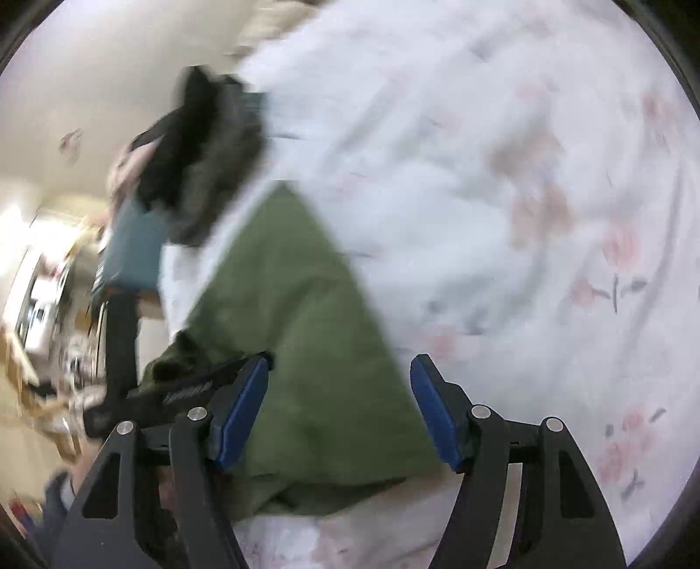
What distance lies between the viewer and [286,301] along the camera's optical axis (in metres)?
0.194

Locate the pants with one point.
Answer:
[302,332]

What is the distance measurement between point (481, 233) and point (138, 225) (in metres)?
0.819

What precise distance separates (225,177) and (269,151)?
0.228 feet

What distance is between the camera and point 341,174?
0.211 m

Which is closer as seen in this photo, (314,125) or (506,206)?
(506,206)

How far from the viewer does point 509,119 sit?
0.111 metres

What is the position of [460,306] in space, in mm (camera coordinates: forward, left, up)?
(123, -59, -7)

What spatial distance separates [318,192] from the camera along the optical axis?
0.228m

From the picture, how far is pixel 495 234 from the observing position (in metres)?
0.116

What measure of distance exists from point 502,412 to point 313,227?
0.179m

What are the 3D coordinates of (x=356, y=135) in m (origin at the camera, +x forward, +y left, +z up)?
(0.208, -0.014, 0.138)

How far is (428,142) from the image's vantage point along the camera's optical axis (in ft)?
0.494

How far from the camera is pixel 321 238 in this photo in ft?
0.652

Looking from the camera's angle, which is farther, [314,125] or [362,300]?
[314,125]

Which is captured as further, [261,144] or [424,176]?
[261,144]

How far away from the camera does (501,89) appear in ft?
0.371

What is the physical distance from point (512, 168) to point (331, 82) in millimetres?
273
